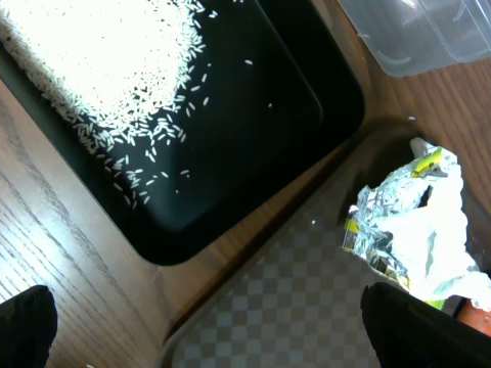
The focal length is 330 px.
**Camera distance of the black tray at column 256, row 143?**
10.0in.

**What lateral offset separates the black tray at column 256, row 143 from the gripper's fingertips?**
Right 1.5in.

